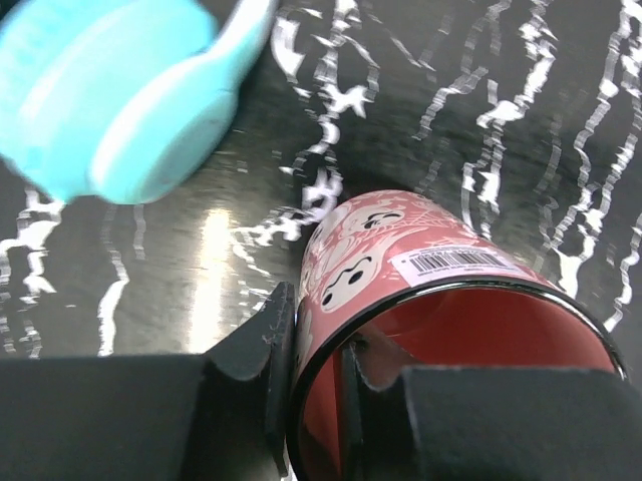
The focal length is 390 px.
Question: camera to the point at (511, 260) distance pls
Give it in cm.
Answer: The distance from the camera to the point at (511, 260) is 10.4 centimetres.

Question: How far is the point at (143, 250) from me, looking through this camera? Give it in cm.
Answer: The depth of the point at (143, 250) is 20.2 centimetres.

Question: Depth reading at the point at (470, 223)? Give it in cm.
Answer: The estimated depth of the point at (470, 223) from the camera is 21.3 centimetres.

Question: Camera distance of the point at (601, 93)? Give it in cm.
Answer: The point at (601, 93) is at a depth of 20.5 centimetres.

